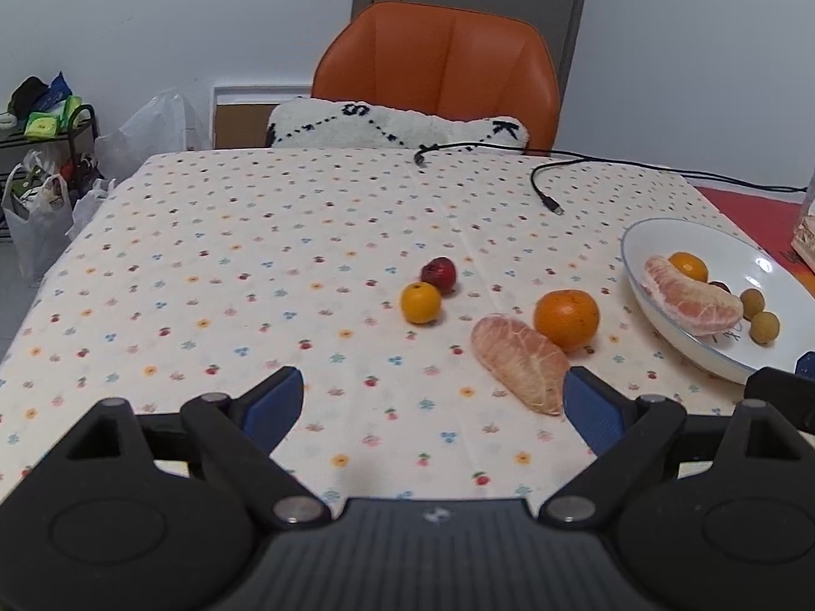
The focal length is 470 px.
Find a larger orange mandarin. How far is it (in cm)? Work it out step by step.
Position in the image: (566, 318)
Edge pixels: (541, 297), (593, 335)
Apparent size = sqrt((593 - 541)^2 + (335 - 297)^2) = 64 px
Real size ≈ 3.9 cm
Distance from the camera = focal length * real size / apparent size = 470 * 3.9 / 64 = 28.6 cm
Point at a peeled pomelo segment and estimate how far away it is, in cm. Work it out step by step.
Position in the image: (525, 363)
Edge pixels: (503, 384), (545, 337)
Apparent size = sqrt((545 - 503)^2 + (384 - 337)^2) = 63 px
Real size ≈ 3.6 cm
Distance from the camera = focal length * real size / apparent size = 470 * 3.6 / 63 = 26.9 cm
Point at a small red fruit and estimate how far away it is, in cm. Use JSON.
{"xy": [438, 272], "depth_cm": 30.7}
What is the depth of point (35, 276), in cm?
120.8
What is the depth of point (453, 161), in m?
0.526
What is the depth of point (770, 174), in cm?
88.6
